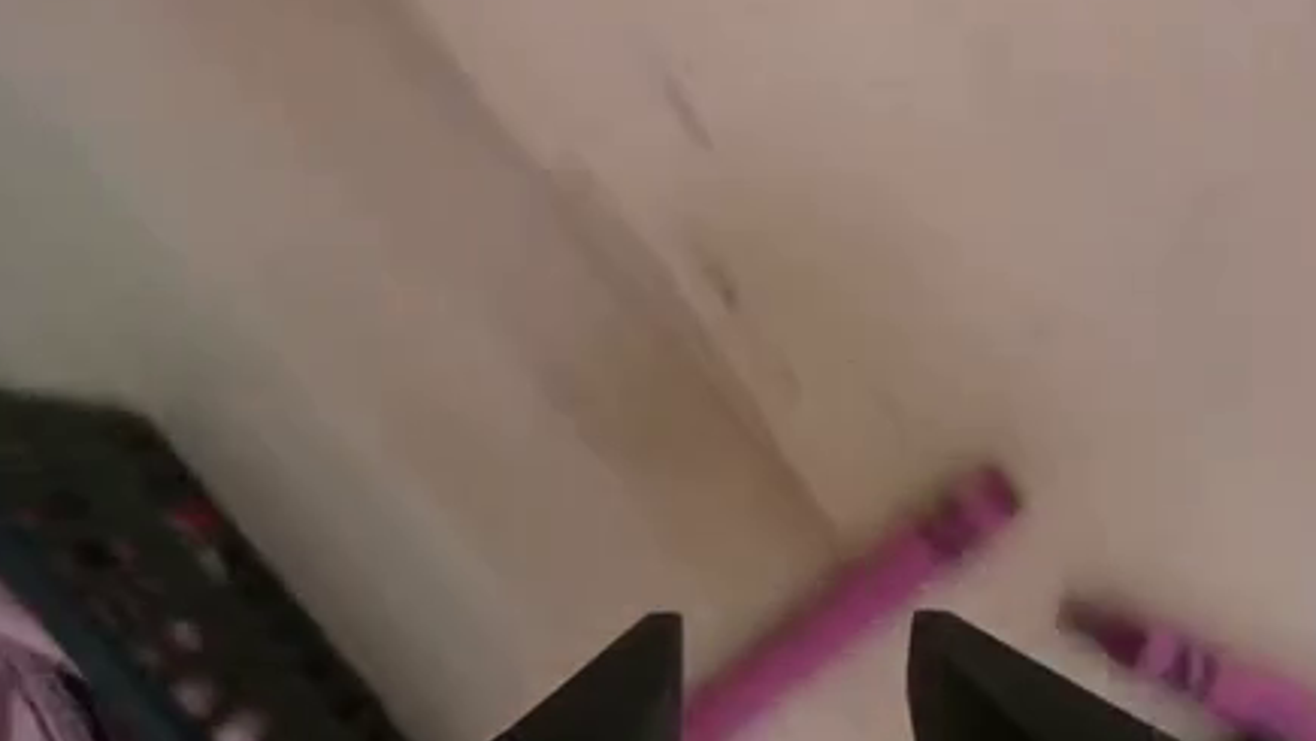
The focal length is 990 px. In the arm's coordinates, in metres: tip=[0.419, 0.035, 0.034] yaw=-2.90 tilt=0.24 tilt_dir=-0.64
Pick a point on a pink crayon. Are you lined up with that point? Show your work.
Pink crayon: at (872, 591)
Spot straight below the gripper: (826, 558)
Gap right in the image ~ 0.008 m
Gap up in the image ~ -0.003 m
Image right, in the arm's axes = (cos(yaw), sin(yaw)) = (cos(-2.90), sin(-2.90)) = (-0.971, -0.239)
Image up, in the arm's axes = (-sin(yaw), cos(yaw)) = (0.239, -0.971)
Move = gap right * image right + gap up * image up = 0.008 * (-0.971, -0.239) + (-0.003) * (0.239, -0.971) = (-0.008, 0.001) m
Target = tip + move = (0.419, 0.035) + (-0.008, 0.001) = (0.411, 0.036) m
Distance to move = sqrt((-0.008)**2 + 0.001**2) = 0.008 m
Lined up (within 0.02 m)? 0.008 < 0.02, so yes
